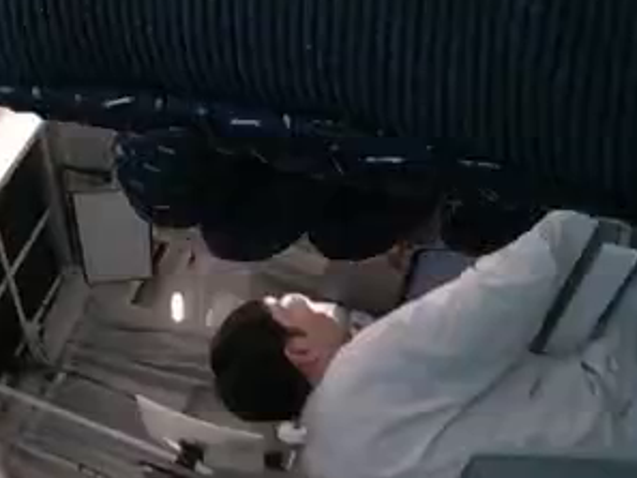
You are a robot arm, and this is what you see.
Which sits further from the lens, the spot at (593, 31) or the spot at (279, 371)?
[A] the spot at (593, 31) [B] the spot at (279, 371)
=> [B]
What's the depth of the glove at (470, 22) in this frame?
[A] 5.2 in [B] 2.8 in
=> [B]
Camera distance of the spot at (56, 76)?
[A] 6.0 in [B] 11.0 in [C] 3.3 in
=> [C]
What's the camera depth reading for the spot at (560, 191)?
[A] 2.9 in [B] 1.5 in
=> [A]
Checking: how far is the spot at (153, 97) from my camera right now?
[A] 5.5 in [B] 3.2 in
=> [B]
